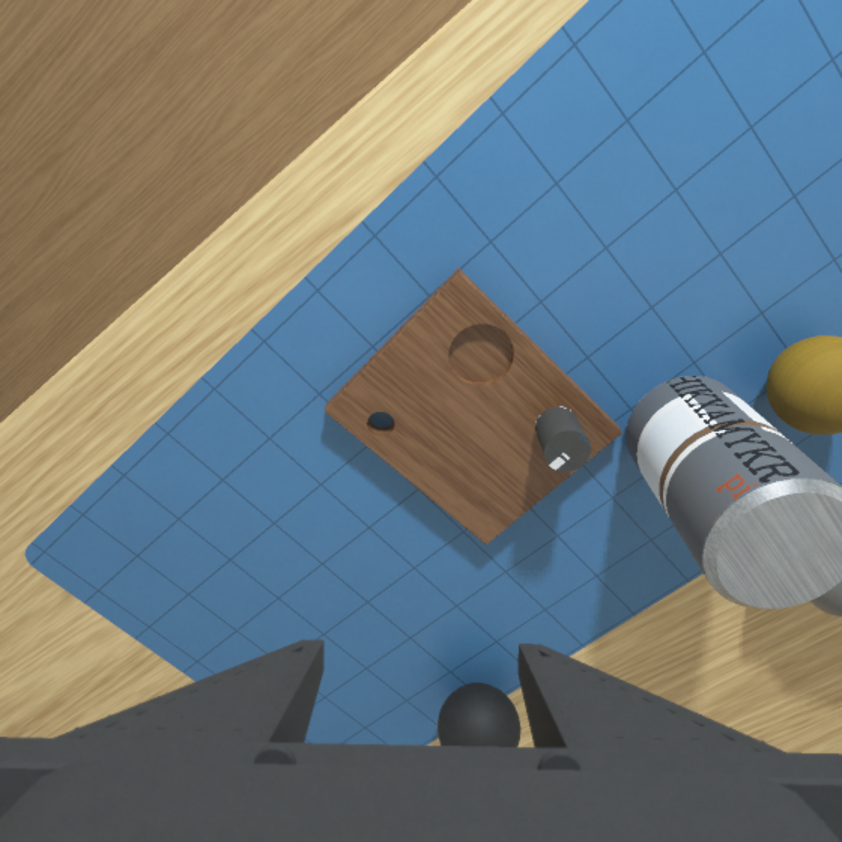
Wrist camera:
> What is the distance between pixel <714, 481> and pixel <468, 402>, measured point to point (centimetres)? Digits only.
13.4
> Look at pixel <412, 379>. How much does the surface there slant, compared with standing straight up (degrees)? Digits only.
90
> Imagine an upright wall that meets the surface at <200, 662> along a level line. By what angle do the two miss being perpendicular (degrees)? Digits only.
0
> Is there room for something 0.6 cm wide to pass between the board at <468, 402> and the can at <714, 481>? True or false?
False
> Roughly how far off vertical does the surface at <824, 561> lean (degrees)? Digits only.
90
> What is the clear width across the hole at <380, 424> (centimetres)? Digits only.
1.6
